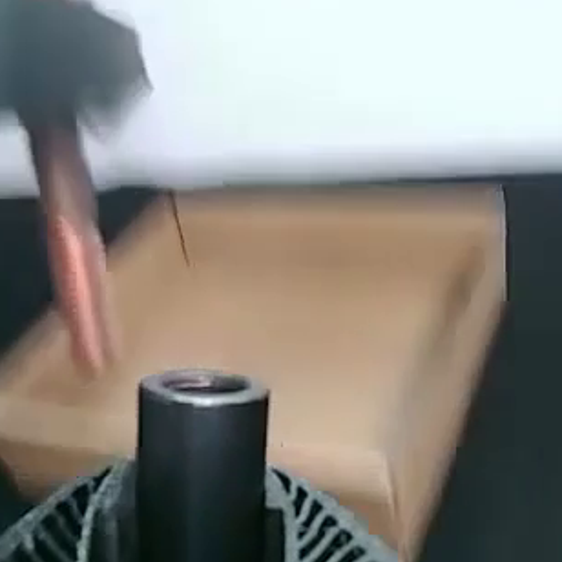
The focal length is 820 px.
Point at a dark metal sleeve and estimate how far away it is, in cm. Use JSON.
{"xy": [199, 418], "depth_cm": 11.4}
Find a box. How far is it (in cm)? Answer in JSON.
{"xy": [354, 300], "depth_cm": 38.8}
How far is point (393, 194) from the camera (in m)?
0.49
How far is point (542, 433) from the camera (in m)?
0.30
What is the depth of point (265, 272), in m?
0.42
